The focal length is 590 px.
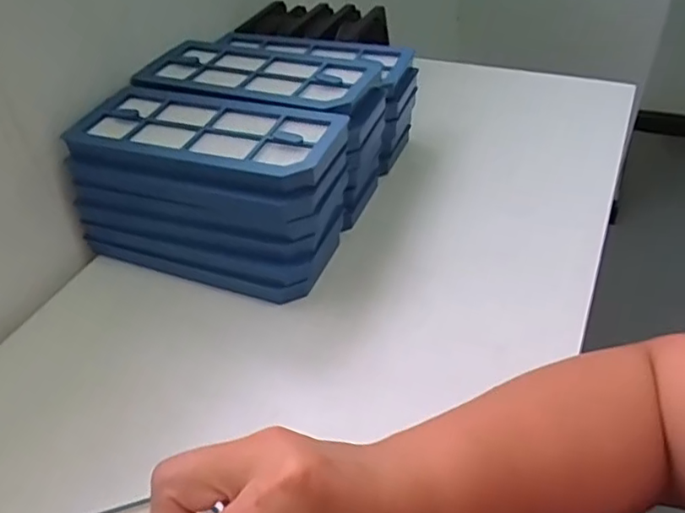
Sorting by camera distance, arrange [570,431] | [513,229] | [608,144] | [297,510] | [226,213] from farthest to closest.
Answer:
[513,229] → [608,144] → [226,213] → [570,431] → [297,510]

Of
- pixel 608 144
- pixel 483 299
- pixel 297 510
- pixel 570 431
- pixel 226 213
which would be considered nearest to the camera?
pixel 297 510

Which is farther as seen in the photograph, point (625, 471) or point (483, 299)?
point (483, 299)

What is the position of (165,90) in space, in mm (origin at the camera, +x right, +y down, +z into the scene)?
(-151, -141, 503)

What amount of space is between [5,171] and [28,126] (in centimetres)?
3.7

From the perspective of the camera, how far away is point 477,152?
836 mm

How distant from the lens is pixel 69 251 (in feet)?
1.65

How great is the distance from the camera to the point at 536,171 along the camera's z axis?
0.86m

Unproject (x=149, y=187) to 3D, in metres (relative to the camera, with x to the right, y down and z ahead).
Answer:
(-0.148, -0.053, 0.455)

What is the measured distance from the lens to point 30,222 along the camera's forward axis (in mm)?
464

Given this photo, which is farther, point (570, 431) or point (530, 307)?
point (530, 307)

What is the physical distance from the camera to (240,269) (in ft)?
1.51

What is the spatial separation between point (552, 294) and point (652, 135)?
37.55 inches

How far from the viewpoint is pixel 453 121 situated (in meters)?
0.79

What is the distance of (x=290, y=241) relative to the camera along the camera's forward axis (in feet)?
1.42

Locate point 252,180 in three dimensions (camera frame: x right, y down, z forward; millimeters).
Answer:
(-63, -52, 411)

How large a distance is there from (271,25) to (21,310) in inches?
16.11

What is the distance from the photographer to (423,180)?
89.2 centimetres

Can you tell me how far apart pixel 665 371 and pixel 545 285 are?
737 millimetres

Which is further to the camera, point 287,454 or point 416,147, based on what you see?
point 416,147

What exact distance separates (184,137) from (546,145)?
539mm

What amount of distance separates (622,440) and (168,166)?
13.45 inches

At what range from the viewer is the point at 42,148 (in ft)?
1.48
